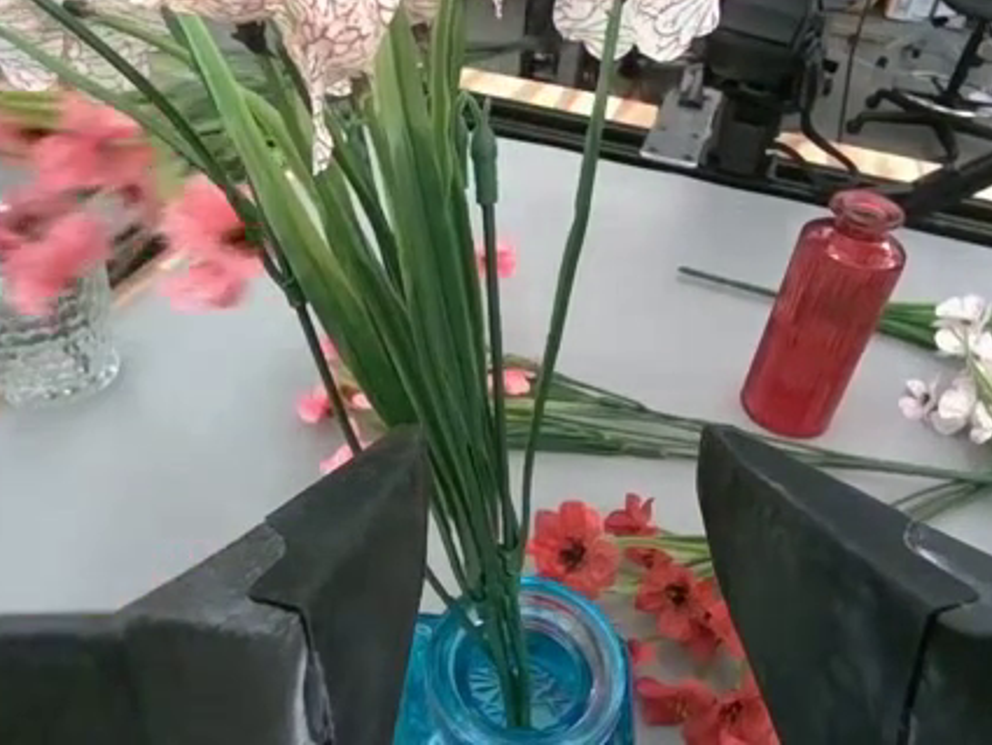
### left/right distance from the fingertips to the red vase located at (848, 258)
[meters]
Right: 0.161 meters

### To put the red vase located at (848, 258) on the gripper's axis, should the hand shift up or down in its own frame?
Down

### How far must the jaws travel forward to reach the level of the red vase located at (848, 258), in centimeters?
26.1 centimeters

